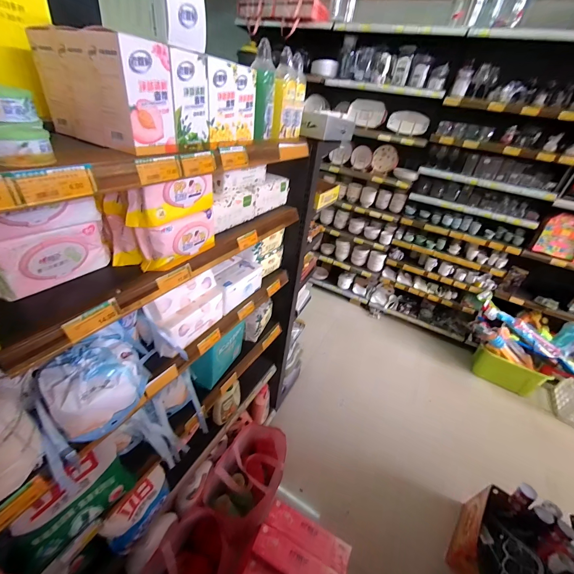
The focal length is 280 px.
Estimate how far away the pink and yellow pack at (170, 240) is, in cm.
61.6
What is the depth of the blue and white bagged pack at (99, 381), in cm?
57.4
